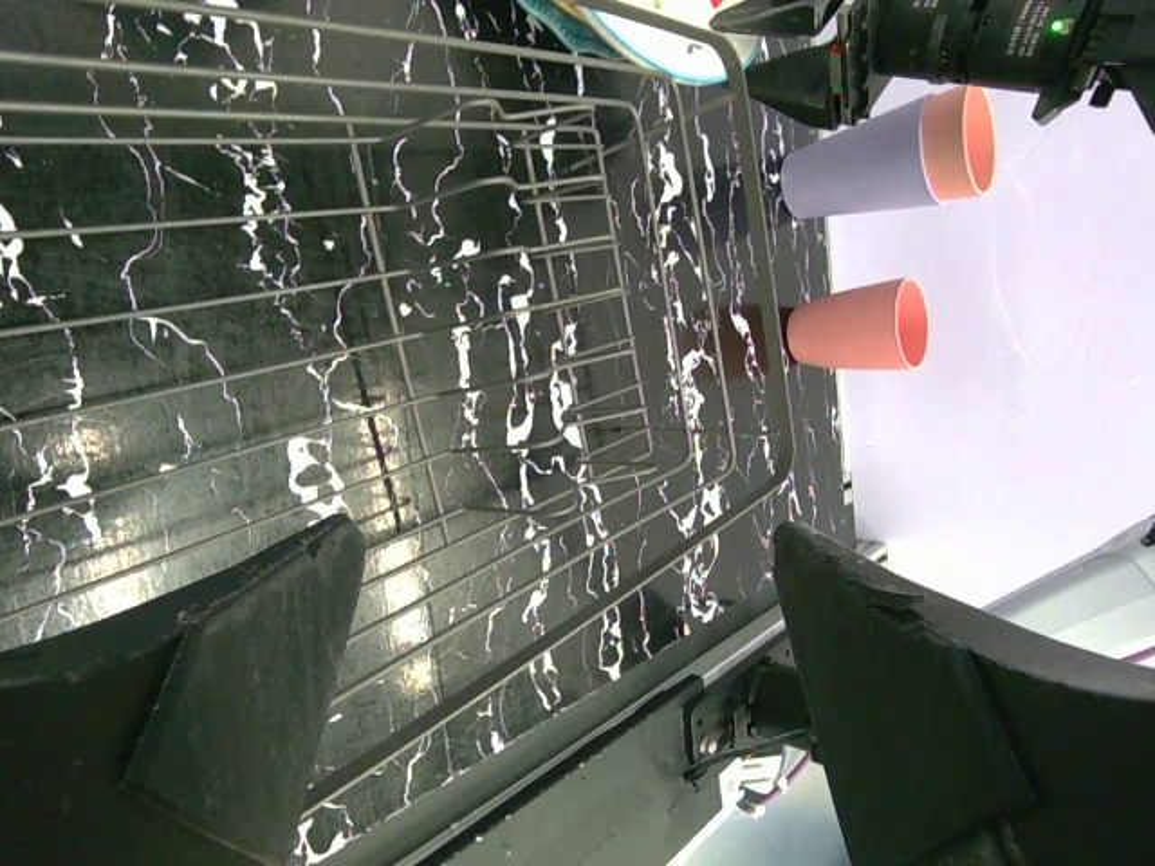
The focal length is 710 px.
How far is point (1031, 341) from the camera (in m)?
0.688
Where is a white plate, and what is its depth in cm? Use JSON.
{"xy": [675, 58], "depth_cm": 42.3}
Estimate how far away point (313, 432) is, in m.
0.324
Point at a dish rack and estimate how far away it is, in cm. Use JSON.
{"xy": [406, 350], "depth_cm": 36.4}
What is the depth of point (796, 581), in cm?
13.5
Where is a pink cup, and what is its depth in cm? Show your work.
Pixel: (872, 325)
Edges: (858, 287), (858, 368)
Apparent span = 368 − 287 = 81 px
Actual span ≈ 7.0 cm
Distance from the camera = focal length × actual span / apparent span = 710 × 7.0 / 81 = 61.4 cm
